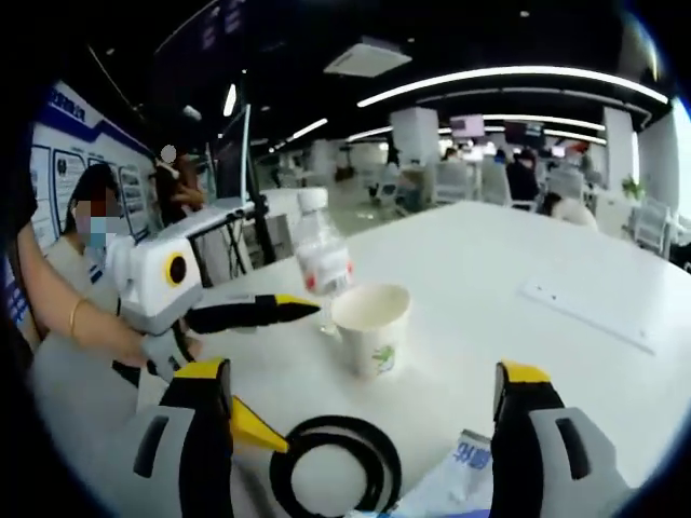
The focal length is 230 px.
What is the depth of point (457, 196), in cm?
248.1
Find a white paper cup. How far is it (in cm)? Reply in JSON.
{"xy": [370, 313], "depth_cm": 20.5}
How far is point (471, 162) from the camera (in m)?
2.279
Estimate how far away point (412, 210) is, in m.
3.561
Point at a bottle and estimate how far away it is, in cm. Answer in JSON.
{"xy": [322, 256], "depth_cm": 23.5}
